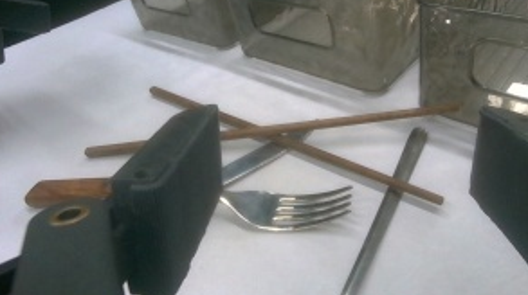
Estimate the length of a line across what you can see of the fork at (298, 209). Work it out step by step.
Real span ≈ 6.2 cm
Edges: (235, 212), (349, 207)
Span in pixels = √((349 - 235)² + (212 - 207)²) = 114 px
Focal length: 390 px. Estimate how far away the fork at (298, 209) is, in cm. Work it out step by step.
Distance = focal length · real span / span in pixels = 390 · 6.2 / 114 = 21.2 cm
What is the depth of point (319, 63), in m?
0.30
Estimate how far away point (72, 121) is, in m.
0.32
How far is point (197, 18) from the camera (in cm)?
37.6
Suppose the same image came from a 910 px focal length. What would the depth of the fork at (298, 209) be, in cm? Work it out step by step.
Distance = focal length · real span / span in pixels = 910 · 6.2 / 114 = 49.5 cm
